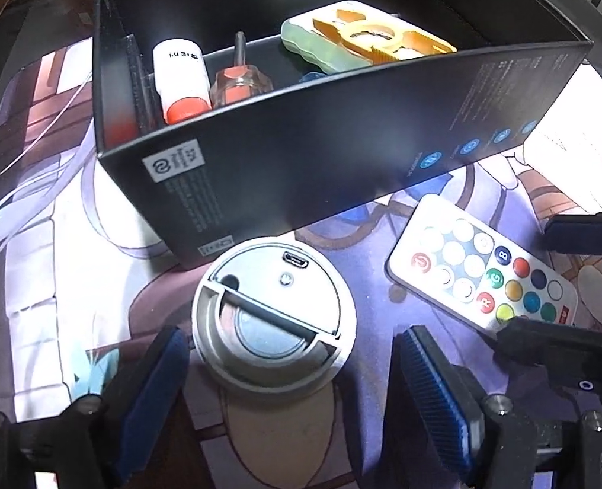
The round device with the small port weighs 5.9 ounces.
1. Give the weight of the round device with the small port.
5.9 ounces
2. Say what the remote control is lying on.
The remote control is lying on a patterned cloth.
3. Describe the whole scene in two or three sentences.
An open black box holding a few small items, including a white and red bottle-like container, sits on a colourful patterned cloth. In front of it are a round silver-grey device with a small port and a white remote with many coloured buttons. Dark gripper fingers reach in from the bottom and right edges.
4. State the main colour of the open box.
The open box is black.
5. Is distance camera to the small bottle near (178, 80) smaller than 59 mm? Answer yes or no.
no
